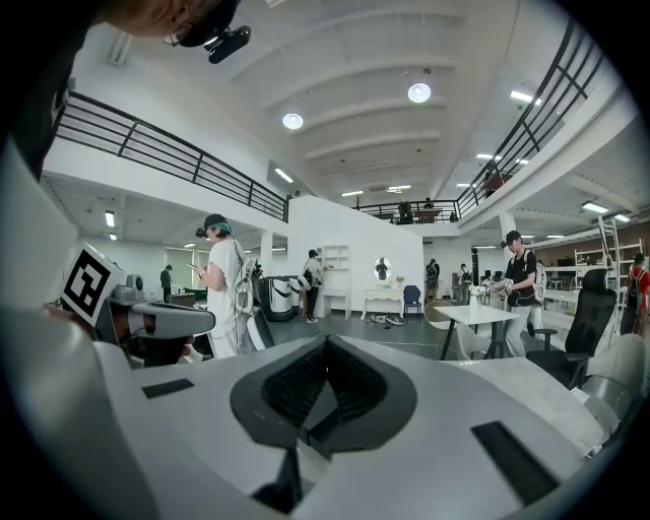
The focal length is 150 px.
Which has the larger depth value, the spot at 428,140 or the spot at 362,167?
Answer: spot at 362,167
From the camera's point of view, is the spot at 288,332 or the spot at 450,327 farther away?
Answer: spot at 288,332
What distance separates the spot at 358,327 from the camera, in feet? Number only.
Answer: 10
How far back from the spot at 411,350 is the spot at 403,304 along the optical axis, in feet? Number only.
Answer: 5
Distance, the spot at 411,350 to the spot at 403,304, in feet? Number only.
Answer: 5
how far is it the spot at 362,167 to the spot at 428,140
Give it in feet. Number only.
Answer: 9
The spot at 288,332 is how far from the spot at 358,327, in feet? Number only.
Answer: 5
